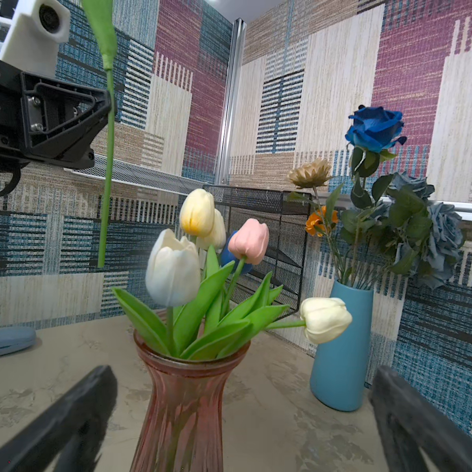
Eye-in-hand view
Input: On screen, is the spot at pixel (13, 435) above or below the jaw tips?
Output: In the camera image, the spot at pixel (13, 435) is below the jaw tips.
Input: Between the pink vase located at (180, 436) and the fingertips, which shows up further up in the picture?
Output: The fingertips are further up in the picture.
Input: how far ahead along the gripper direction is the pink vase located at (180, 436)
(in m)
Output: 0.057 m from the fingertips.
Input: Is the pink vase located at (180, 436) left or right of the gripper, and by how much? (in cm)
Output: Probably 4.7 cm to the left.
